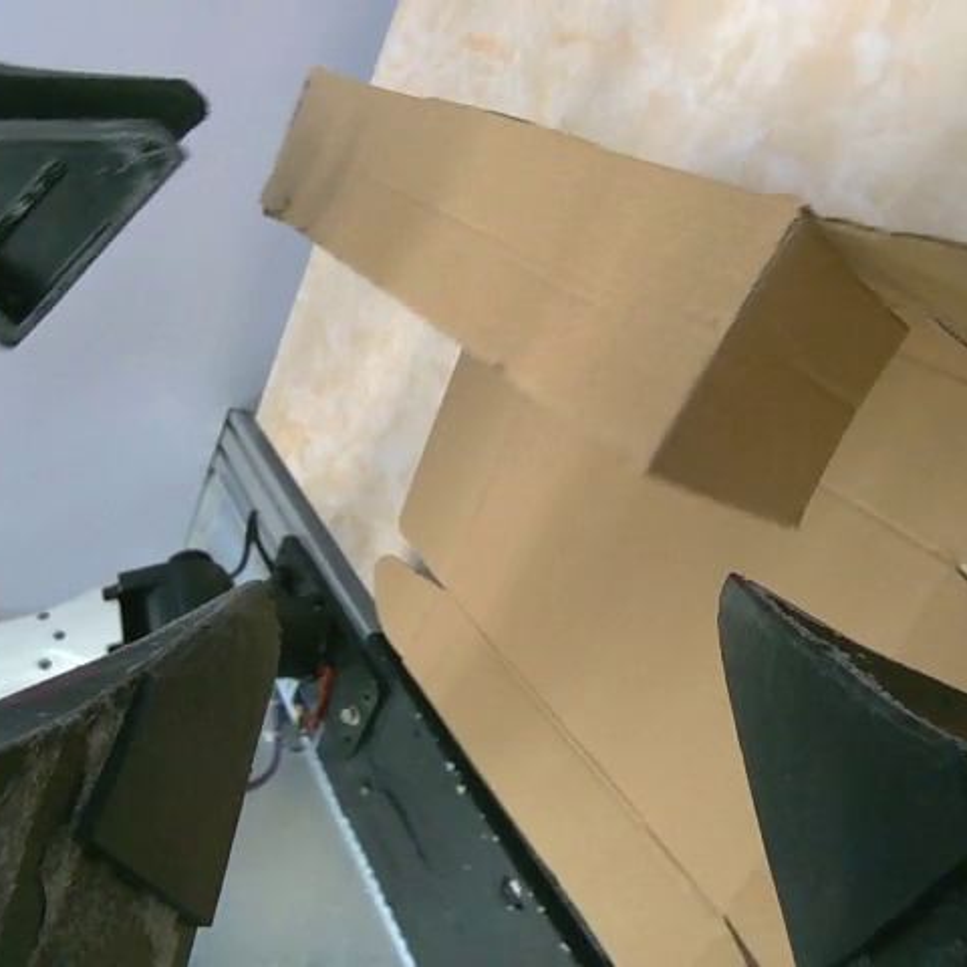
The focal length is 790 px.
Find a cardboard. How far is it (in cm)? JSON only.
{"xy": [677, 311], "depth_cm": 16.5}
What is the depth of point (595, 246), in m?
0.18
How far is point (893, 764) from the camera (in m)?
0.08
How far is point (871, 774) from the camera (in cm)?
8.8
